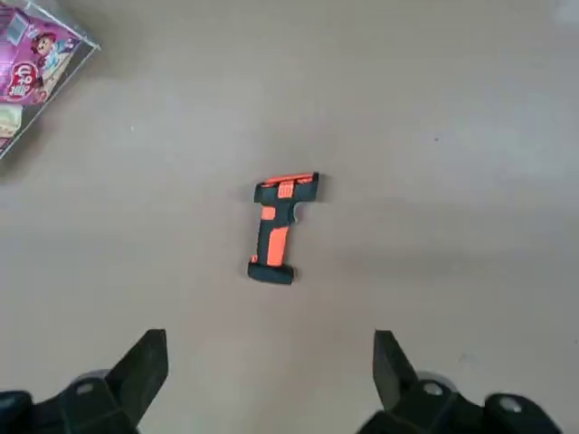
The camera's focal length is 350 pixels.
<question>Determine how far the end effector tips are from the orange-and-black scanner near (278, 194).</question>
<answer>429 millimetres</answer>
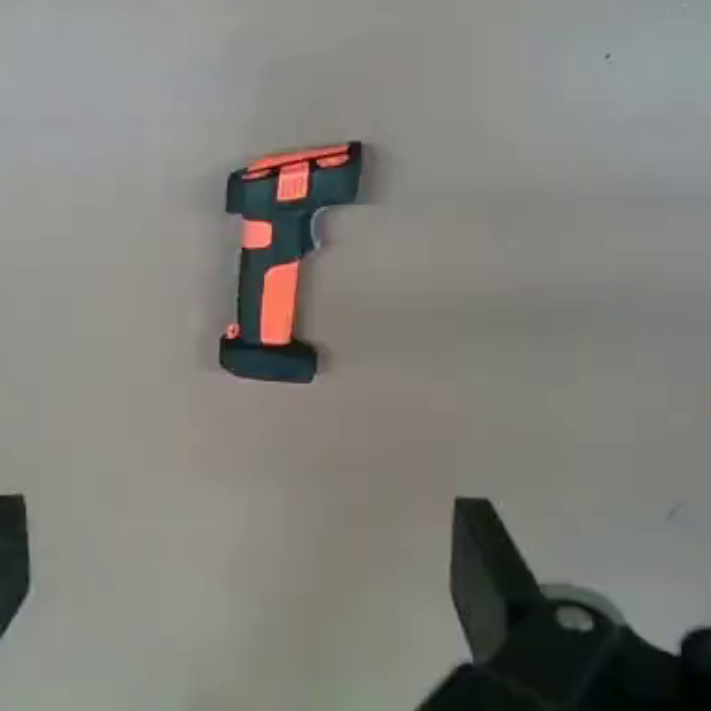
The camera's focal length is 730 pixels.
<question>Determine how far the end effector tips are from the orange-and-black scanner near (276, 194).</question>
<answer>409 millimetres</answer>
